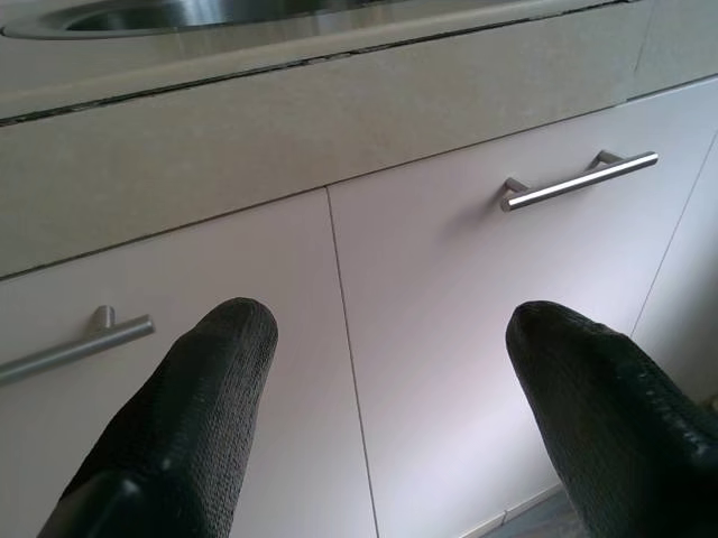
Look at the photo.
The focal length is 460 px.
Prompt: For this image, determine the depth of the spot at pixel column 303, row 303.
Response: 33.0 cm.

Prompt: How far into the scene is the spot at pixel column 237, row 113, counting from the camera?
Response: 22.8 cm.

Prompt: Say the depth of the spot at pixel column 255, row 144.
Response: 24.1 cm.

Prompt: Which one is more in the foreground, the spot at pixel column 430, row 413 or the spot at pixel column 231, row 242?
Response: The spot at pixel column 231, row 242.

Prompt: How far back from the lens is the spot at pixel column 77, row 259?
Response: 23.7 cm.

Prompt: So how far away from us is the spot at pixel column 321, row 138 in this picture?
Response: 25.6 cm.

